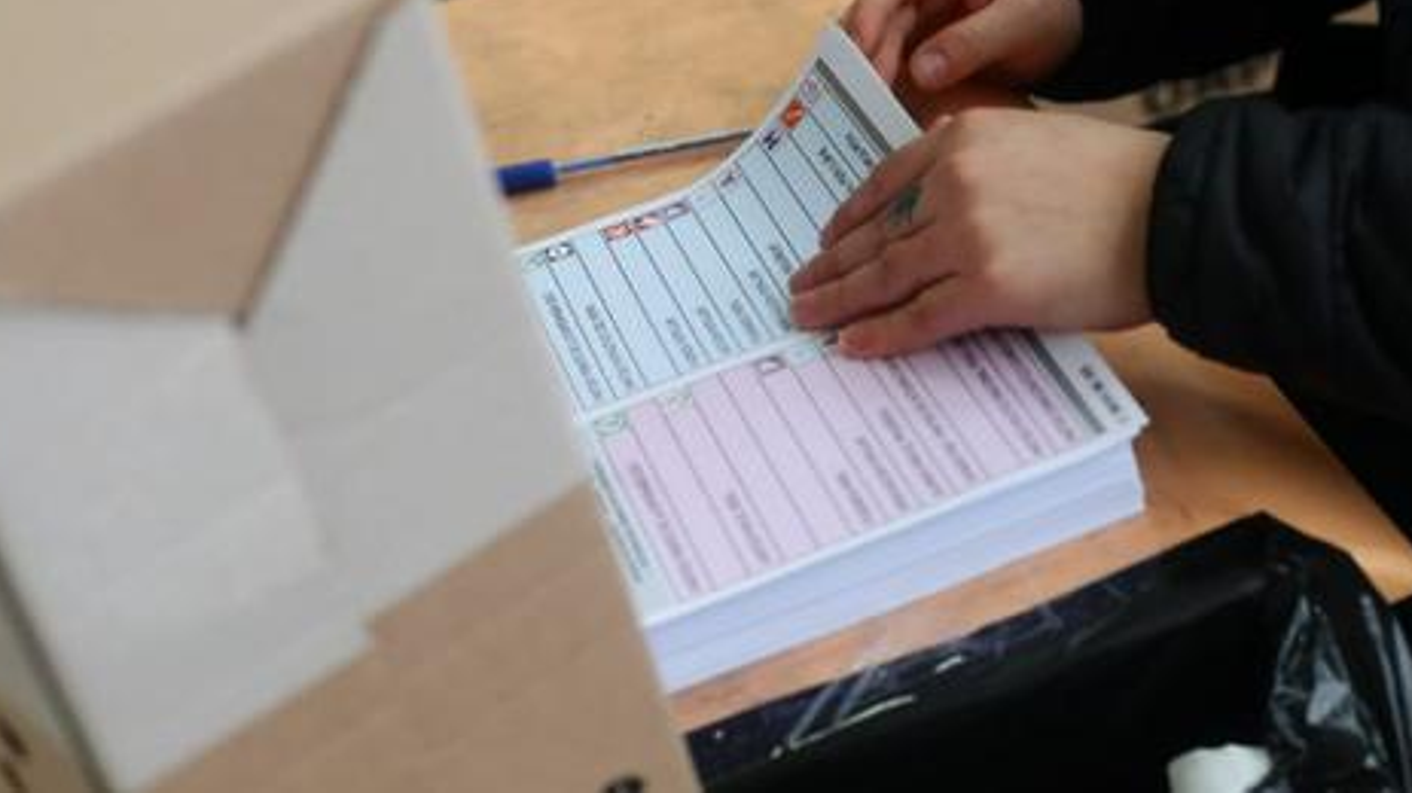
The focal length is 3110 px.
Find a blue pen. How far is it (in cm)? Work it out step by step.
Location: (605, 160)
Edges: (495, 181), (751, 132)
Span in the image = sqrt((751 - 495)^2 + (181 - 132)^2) = 261 px
Actual span ≈ 11.5 cm
Distance from the camera = focal length * actual span / span in the image = 3110 * 11.5 / 261 = 137.0 cm
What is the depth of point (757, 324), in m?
1.238
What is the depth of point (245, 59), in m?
0.854
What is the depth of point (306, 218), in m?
0.864
